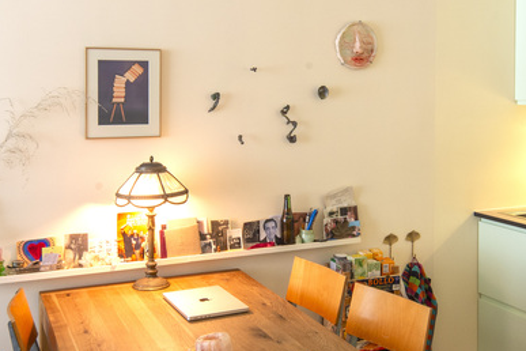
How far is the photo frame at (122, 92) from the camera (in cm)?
285.5
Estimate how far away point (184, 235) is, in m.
2.893
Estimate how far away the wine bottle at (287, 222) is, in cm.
316.5
